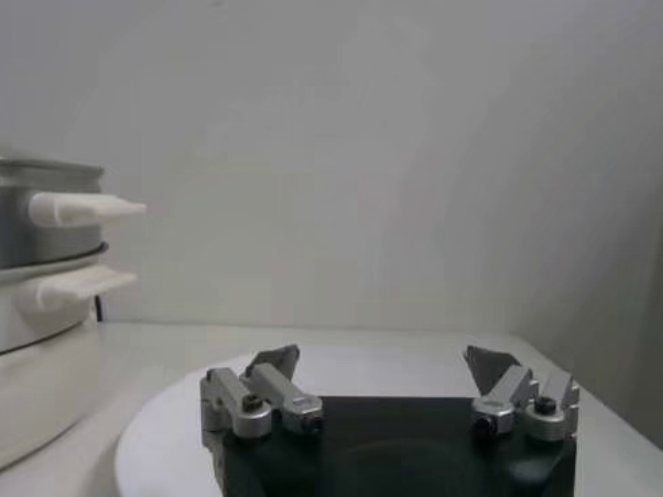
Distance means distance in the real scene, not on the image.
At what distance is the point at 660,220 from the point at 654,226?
0.014 meters

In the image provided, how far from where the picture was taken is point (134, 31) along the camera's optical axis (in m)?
0.628

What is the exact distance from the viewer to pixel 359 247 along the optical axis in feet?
2.230

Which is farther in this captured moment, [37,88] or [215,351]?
[37,88]

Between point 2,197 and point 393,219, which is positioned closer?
point 2,197

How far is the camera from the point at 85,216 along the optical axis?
1.067 feet

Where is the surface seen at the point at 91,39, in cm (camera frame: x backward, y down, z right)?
(-63.1, -28.7, -32.9)

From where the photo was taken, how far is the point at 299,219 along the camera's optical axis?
671 mm

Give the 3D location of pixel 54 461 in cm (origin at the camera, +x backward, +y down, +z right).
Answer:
(-35.0, 16.2, -21.0)

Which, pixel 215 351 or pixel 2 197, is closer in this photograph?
pixel 2 197

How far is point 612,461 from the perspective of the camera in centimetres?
35.6

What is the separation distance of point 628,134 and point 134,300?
0.806 meters

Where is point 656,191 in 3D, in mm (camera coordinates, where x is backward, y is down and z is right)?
(-677, -93, 529)

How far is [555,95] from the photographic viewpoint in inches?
25.43

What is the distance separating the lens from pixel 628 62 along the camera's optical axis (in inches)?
25.15

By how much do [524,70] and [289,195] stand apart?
39.7 centimetres

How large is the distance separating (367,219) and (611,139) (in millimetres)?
403

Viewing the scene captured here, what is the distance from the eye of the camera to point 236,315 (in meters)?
0.690

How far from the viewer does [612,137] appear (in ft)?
2.163

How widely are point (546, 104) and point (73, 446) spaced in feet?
2.336

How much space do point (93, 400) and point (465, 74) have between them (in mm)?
616

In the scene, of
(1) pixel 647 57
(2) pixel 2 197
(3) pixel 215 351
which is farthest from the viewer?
(1) pixel 647 57

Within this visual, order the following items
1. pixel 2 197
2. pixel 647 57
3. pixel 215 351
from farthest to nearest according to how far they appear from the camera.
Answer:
pixel 647 57 > pixel 215 351 > pixel 2 197
